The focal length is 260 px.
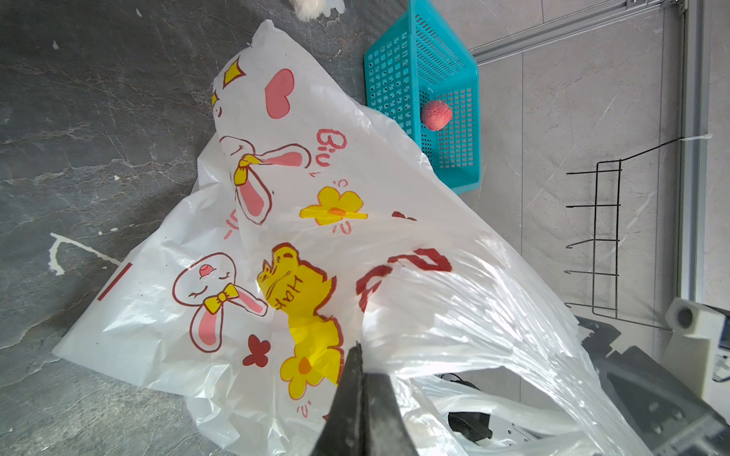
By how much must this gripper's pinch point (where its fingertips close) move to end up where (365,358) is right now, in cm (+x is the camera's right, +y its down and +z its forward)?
(0.0, -0.7, -1.1)

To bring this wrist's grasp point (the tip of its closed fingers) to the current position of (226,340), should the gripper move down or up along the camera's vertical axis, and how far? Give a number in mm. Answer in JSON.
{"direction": "down", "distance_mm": 47}

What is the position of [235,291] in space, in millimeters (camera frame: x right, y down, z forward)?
(-113, 60, 223)

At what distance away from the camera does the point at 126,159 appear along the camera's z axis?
7.34 inches

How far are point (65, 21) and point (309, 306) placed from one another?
0.762 feet

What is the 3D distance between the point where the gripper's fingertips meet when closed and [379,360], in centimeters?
1.5

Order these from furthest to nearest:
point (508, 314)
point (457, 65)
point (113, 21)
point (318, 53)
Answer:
1. point (457, 65)
2. point (318, 53)
3. point (113, 21)
4. point (508, 314)

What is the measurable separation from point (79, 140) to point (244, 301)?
15.3 cm

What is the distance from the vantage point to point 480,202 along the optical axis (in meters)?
0.788

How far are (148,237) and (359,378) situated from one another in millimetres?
206

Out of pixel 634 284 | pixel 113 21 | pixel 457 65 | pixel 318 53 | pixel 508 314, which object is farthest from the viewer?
pixel 634 284

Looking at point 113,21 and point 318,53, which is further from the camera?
point 318,53

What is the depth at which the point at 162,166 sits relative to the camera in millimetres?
203

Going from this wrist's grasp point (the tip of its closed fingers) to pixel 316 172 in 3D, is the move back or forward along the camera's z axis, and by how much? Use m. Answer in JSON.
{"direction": "forward", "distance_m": 0.051}

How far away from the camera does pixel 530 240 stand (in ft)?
2.348

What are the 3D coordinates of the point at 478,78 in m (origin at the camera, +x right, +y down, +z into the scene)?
(0.260, -0.298, 0.582)

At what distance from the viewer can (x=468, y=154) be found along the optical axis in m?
0.621

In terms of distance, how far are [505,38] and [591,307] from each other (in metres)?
0.691

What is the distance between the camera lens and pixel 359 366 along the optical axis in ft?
0.272

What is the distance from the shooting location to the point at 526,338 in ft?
0.351

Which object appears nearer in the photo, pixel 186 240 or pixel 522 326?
pixel 522 326

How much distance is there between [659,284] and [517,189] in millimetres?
351

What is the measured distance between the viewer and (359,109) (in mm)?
163

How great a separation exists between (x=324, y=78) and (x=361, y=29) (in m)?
0.310

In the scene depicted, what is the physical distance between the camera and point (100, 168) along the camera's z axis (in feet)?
0.577

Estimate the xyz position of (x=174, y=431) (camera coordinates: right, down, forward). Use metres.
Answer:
(-0.158, 0.166, 0.212)

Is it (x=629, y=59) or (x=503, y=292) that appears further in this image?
(x=629, y=59)
